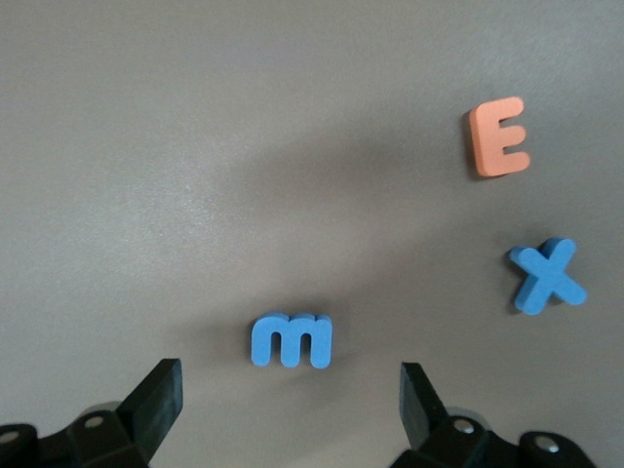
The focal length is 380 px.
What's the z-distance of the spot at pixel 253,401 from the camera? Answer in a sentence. The camera sees the spot at pixel 253,401 at a depth of 0.185m.
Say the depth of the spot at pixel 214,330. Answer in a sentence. The z-distance from the camera to the spot at pixel 214,330 is 0.180m.
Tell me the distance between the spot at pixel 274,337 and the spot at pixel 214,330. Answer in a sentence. The actual distance between the spot at pixel 274,337 and the spot at pixel 214,330 is close to 0.029m.
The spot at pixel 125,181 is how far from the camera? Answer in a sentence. The spot at pixel 125,181 sits 0.170m from the camera.
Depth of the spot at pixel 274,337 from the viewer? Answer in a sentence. The camera is separated from the spot at pixel 274,337 by 0.181m.
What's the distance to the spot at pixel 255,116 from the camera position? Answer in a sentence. In camera coordinates, the spot at pixel 255,116 has a depth of 0.167m.
